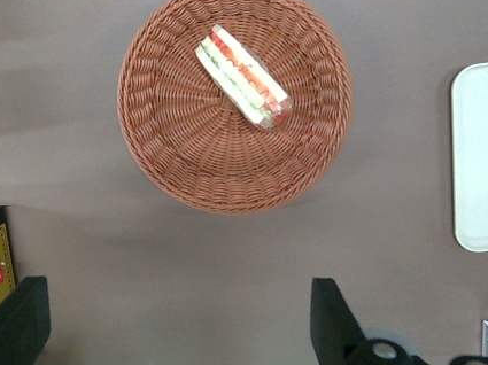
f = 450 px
**Question:** From the tips of the fingers, how far is it to the sandwich at (242, 74)?
**Answer:** The gap between the jaw tips and the sandwich at (242, 74) is about 37.2 cm.

